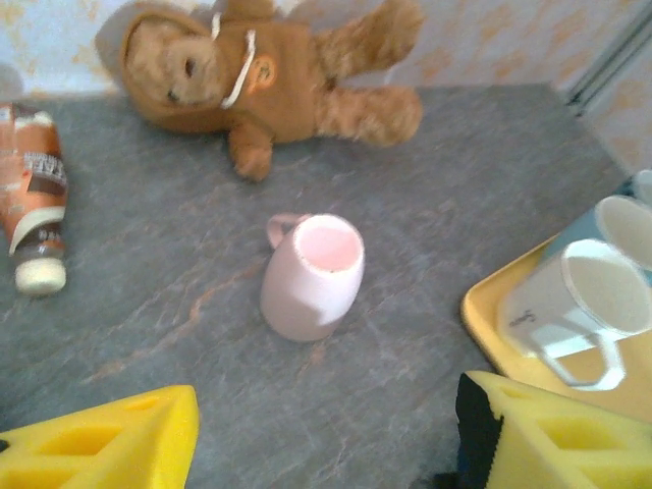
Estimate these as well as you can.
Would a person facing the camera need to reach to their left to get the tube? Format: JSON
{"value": "no"}

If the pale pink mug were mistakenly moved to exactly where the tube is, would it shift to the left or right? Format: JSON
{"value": "left"}

